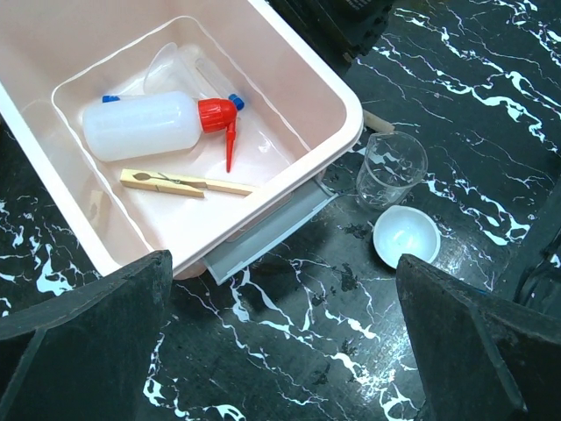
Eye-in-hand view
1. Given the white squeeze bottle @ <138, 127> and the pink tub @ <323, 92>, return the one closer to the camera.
the pink tub
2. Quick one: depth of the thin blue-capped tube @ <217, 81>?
roughly 44.4 cm
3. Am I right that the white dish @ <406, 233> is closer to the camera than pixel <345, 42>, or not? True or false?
false
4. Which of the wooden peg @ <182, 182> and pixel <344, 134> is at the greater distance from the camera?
the wooden peg @ <182, 182>
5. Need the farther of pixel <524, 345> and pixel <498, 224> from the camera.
pixel <498, 224>
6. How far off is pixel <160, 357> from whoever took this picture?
roughly 35.7 cm
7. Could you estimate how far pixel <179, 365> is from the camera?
roughly 35.5 cm
